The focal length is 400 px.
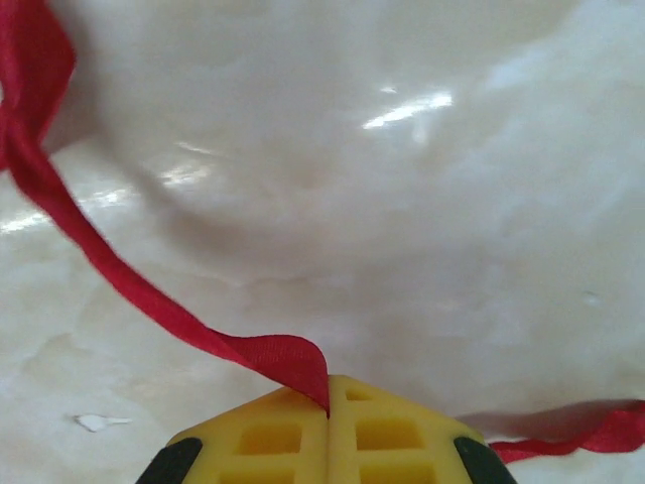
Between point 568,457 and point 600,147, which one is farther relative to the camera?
point 568,457

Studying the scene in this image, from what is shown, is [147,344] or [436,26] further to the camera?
[147,344]

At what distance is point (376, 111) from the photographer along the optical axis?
9.7 centimetres

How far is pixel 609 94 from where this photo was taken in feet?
0.322

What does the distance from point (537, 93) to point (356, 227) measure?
5.6 cm

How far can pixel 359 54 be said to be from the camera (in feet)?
0.303

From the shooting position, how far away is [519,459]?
0.130 metres

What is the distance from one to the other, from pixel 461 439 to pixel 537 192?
0.071 metres

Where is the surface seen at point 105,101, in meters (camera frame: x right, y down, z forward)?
(-0.051, -0.034, 0.093)

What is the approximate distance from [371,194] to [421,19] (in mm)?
42

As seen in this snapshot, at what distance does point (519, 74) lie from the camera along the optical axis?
3.76 inches

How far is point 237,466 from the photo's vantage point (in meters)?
0.058

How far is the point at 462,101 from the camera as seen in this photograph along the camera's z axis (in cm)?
9.7

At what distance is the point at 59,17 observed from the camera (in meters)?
0.087

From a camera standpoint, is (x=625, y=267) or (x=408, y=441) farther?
(x=625, y=267)

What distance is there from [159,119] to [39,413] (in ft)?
0.316

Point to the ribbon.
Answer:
(131, 292)

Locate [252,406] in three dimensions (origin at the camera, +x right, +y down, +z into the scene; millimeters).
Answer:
(-13, 30, 75)
